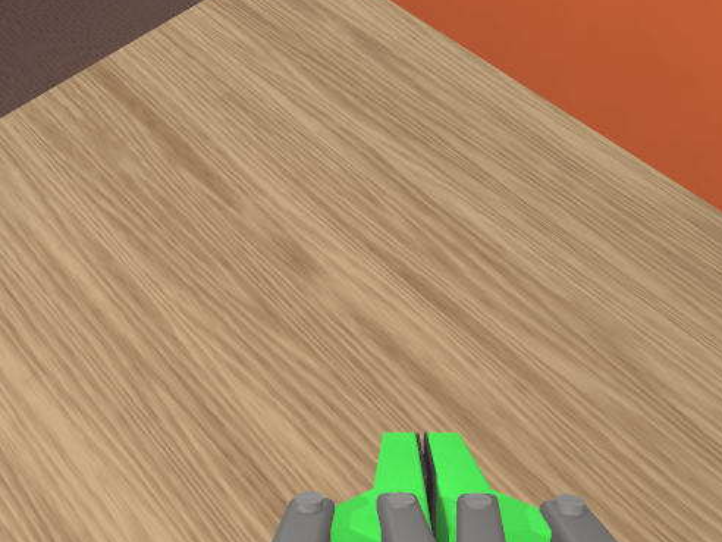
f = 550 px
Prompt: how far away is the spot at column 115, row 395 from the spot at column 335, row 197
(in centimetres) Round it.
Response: About 24 centimetres, straight-line.

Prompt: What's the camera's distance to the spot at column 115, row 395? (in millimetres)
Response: Close to 410 millimetres.

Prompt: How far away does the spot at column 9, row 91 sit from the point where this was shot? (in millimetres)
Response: It's about 1608 millimetres away.

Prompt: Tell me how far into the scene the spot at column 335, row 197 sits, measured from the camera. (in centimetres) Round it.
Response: Somewhere near 49 centimetres.

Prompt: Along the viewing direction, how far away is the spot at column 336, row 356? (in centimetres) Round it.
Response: Depth: 42 centimetres.

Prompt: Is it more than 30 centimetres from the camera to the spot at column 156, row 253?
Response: yes

